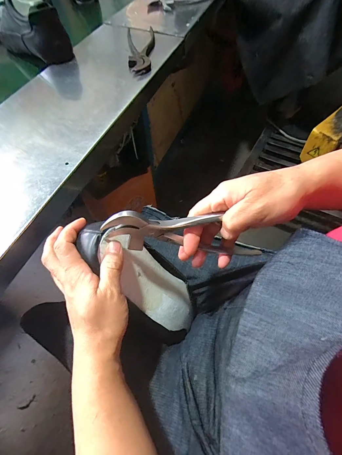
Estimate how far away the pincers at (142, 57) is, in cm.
53.0
